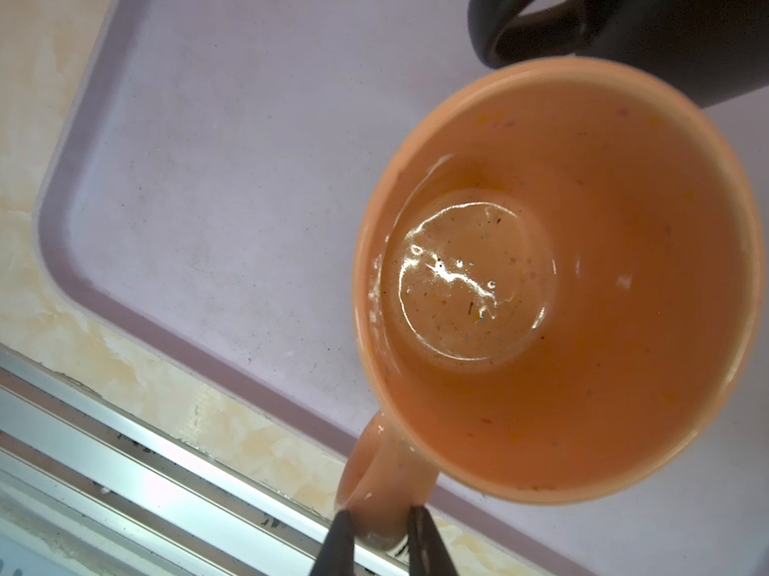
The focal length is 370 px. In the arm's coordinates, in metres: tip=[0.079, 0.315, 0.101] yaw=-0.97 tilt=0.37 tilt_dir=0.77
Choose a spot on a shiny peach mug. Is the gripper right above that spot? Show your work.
Shiny peach mug: at (487, 289)
Spot straight below the gripper: (376, 516)
Gap right in the picture ≈ 0.045 m
Gap up in the picture ≈ 0.054 m
Picture right, in the arm's axes = (cos(yaw), sin(yaw)) = (cos(-0.97), sin(-0.97)) = (0.565, -0.825)
Picture up, in the arm's axes = (-sin(yaw), cos(yaw)) = (0.825, 0.565)
Move = gap right · picture right + gap up · picture up = 0.045 · (0.565, -0.825) + 0.054 · (0.825, 0.565) = (0.070, -0.007) m
Goal = tip + move = (0.079, 0.315) + (0.070, -0.007) = (0.149, 0.308) m
Distance to move = √(0.070² + (-0.007)²) = 0.070 m
Lined up (within 0.02 m)? 0.070 ≥ 0.02, so no
